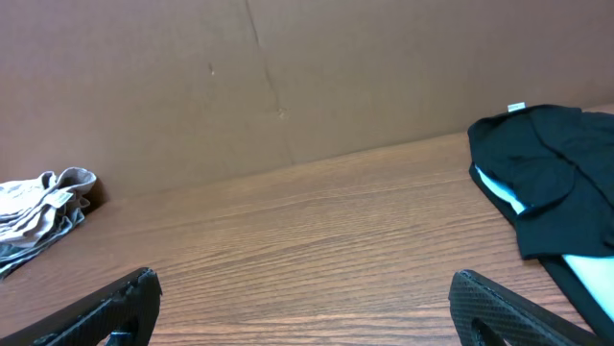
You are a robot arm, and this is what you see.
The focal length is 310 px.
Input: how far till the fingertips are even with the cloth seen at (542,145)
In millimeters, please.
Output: About 313 millimeters.
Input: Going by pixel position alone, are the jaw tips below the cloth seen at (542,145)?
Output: Yes.
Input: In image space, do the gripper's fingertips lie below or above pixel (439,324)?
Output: Above.
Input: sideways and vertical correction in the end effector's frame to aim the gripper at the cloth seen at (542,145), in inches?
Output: Right 12.2 inches and down 2.6 inches.
